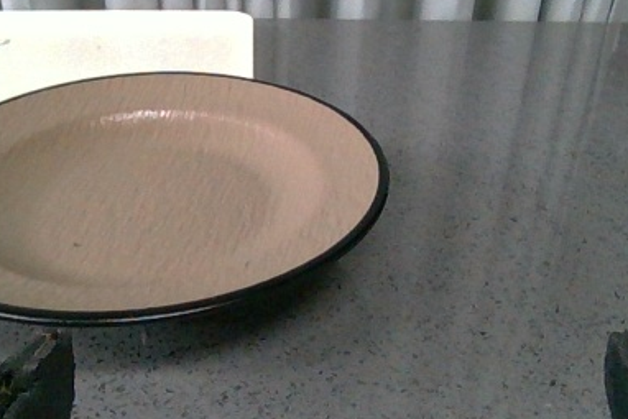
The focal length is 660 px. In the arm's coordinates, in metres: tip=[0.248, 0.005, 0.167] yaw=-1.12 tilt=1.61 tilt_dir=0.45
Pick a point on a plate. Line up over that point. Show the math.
Plate: pixel (132, 186)
Spot straight below the gripper: below the picture
Gap right in the picture: about -0.084 m
Gap up in the picture: about 0.227 m
Picture right, in the arm's axes = (cos(yaw), sin(yaw)) = (cos(-1.12), sin(-1.12)) = (0.436, -0.900)
Picture up, in the arm's axes = (-sin(yaw), cos(yaw)) = (0.900, 0.436)
Move = gap right * picture right + gap up * picture up = -0.084 * (0.436, -0.900) + 0.227 * (0.900, 0.436) = (0.168, 0.175) m
Target = tip + move = (0.248, 0.005) + (0.168, 0.175) = (0.416, 0.180) m
Length of the move = sqrt(0.168^2 + 0.175^2) = 0.243 m
Lined up already (within 0.02 m)? 0.243 >= 0.02, so no
